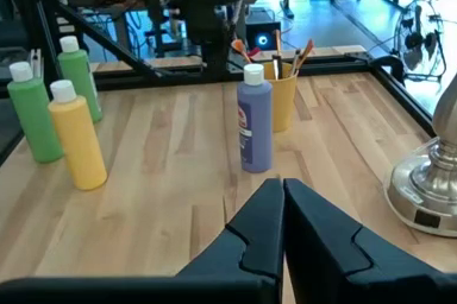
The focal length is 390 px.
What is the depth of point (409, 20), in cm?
253.4
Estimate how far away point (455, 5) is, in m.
3.796
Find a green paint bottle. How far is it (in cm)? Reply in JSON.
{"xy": [29, 94], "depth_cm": 57.0}
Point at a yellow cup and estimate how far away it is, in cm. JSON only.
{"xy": [285, 86], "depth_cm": 64.1}
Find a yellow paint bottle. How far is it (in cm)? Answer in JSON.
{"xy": [68, 107], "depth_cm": 50.2}
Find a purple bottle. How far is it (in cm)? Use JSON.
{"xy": [256, 89], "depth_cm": 52.8}
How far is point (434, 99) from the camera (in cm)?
244.5
